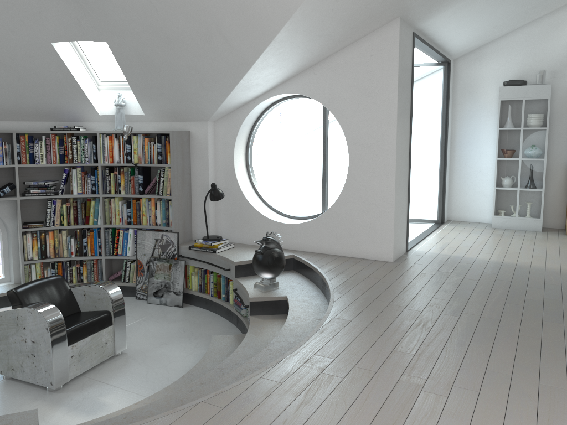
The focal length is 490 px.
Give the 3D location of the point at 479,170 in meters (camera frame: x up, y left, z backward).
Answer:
(0.41, -2.96, -7.42)

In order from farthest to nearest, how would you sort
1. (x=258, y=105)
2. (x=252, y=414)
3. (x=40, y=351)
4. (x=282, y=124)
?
(x=282, y=124)
(x=258, y=105)
(x=40, y=351)
(x=252, y=414)

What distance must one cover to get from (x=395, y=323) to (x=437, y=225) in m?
4.06

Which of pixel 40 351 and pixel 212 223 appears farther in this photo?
pixel 212 223

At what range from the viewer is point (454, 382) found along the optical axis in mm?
2580

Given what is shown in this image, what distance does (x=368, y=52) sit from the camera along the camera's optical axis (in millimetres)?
4978

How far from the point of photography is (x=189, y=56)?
4.77 meters

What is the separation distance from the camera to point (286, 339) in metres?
3.55

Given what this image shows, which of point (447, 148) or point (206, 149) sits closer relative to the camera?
point (206, 149)

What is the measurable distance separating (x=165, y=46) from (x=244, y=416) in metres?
3.62

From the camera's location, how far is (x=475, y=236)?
6.46 m

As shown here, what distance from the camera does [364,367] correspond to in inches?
108

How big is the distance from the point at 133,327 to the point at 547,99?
88.7 ft

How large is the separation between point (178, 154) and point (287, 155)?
2029cm

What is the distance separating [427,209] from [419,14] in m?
24.8

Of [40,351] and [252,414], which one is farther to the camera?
[40,351]

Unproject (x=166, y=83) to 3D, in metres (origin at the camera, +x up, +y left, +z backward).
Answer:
(1.24, 1.27, -5.34)

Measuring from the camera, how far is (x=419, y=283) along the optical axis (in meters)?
4.35

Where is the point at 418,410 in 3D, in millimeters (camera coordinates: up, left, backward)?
(-1002, -636, -2307)

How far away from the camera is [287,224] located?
5.64 meters

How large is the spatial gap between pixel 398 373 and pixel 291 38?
9.67 ft

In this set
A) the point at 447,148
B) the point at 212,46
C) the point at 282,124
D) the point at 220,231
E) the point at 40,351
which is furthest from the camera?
the point at 282,124

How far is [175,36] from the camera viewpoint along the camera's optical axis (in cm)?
454
